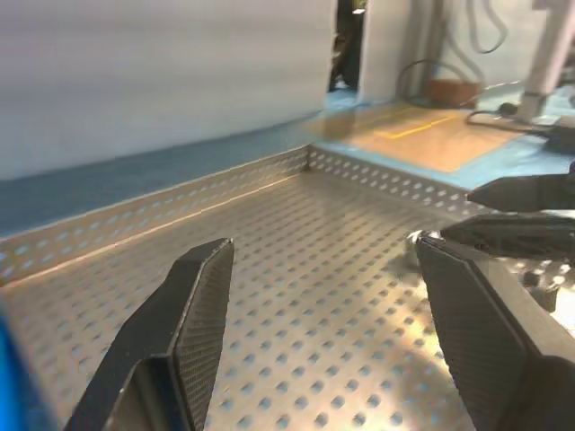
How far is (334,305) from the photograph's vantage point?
27.0 cm

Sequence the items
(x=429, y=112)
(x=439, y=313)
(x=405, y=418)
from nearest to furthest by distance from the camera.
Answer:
(x=439, y=313)
(x=405, y=418)
(x=429, y=112)

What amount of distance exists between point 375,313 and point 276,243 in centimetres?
12.6

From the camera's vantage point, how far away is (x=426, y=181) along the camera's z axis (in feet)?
1.386

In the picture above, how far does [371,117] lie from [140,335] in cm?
85.2

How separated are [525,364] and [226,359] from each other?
0.193 meters

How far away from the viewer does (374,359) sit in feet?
0.740

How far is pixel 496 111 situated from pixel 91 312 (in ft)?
3.231

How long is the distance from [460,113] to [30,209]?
0.937m

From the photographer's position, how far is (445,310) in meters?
0.088

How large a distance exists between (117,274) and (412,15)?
944 millimetres

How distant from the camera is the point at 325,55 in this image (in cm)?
77.9

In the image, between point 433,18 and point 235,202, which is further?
point 433,18

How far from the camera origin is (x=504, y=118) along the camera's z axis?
33.62 inches

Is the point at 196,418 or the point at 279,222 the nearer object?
the point at 196,418

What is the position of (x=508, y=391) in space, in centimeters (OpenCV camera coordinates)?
(4.2, 3.3, 6.5)

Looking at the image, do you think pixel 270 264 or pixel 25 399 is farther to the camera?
pixel 270 264

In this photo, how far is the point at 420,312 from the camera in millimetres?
264

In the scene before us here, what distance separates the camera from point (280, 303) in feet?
0.896

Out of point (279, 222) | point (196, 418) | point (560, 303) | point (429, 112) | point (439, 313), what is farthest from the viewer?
point (429, 112)

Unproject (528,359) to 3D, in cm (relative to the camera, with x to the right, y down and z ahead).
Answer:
(4.3, 2.6, 6.1)

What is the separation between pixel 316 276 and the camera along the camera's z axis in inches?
11.97

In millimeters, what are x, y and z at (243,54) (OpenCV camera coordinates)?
(-80, -291, 625)
